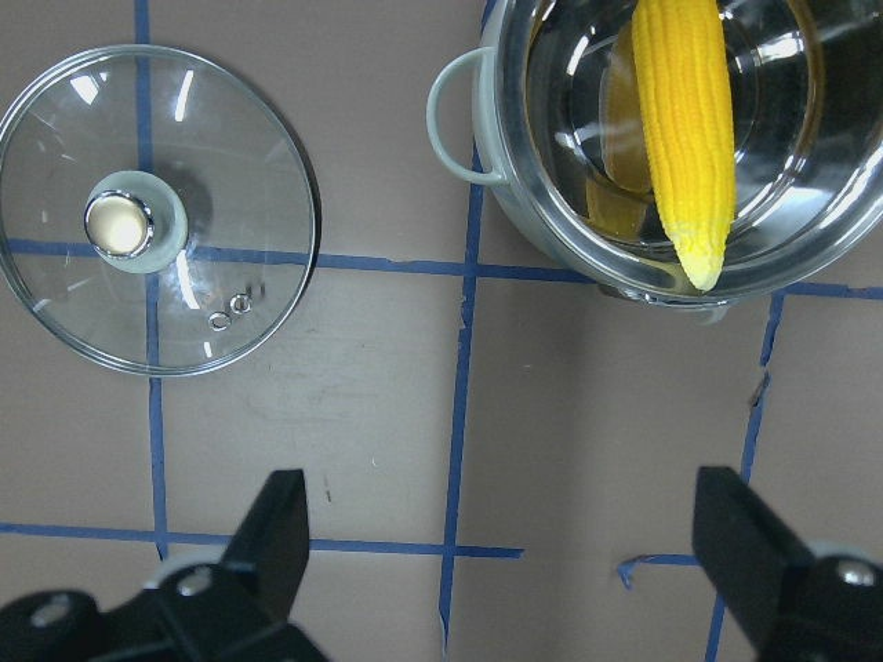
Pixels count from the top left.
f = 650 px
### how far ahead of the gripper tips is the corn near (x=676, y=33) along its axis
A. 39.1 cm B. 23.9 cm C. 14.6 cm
B

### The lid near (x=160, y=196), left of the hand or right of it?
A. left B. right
A

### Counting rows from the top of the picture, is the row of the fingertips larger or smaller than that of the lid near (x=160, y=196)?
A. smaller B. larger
B

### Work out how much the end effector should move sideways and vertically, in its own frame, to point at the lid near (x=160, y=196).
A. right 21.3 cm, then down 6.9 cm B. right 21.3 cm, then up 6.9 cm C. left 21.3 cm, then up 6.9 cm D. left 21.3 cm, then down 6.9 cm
C

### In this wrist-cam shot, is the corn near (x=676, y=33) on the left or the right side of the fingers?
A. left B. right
B

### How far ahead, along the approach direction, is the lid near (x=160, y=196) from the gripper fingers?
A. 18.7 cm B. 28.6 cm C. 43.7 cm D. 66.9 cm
B

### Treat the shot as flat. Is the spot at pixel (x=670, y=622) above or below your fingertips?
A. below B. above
A

